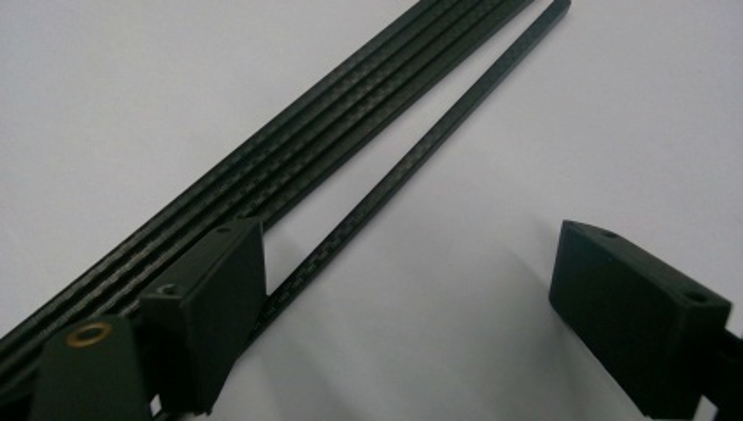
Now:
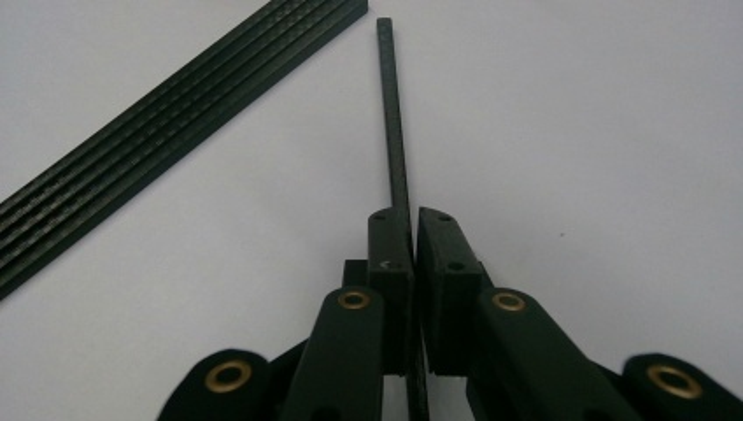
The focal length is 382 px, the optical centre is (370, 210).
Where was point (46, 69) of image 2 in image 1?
[221, 40]
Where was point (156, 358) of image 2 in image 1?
[398, 336]
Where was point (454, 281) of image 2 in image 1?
on the gripper
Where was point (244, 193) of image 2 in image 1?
[455, 170]
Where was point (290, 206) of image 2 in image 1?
[506, 183]
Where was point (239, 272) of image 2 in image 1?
[467, 250]
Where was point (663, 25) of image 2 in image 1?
out of view
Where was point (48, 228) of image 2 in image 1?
[261, 198]
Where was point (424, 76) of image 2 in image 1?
[615, 59]
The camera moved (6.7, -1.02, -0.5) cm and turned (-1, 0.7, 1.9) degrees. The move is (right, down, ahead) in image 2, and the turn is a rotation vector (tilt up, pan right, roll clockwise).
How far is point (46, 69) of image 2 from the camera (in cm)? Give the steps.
Match in image 1: (221, 40)
Lens distortion: small
With the camera's turn undone = (221, 40) rotated by (1, -0.7, -1.9) degrees = (209, 36)
Disparity in x = 209 - 46 = 163 px
Pixels from centre = 209 - 370 = -161 px
Depth = (focal length * move right - pixels from centre * move ahead) / disparity = (382 * 6.7 - (-161) * (-0.5)) / 163 = (2559.4 - 80.5) / 163 = 2478.9 / 163 = 15.2 cm
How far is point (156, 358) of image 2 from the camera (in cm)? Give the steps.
Match in image 1: (398, 336)
Lens distortion: small
With the camera's turn undone = (398, 336) rotated by (1, -0.7, -1.9) degrees = (397, 328)
Disparity in x = 397 - 156 = 241 px
Pixels from centre = 397 - 370 = 27 px
Depth = (focal length * move right - pixels from centre * move ahead) / disparity = (382 * 6.7 - 27 * (-0.5)) / 241 = (2559.4 - (-13.5)) / 241 = 2572.9 / 241 = 10.7 cm
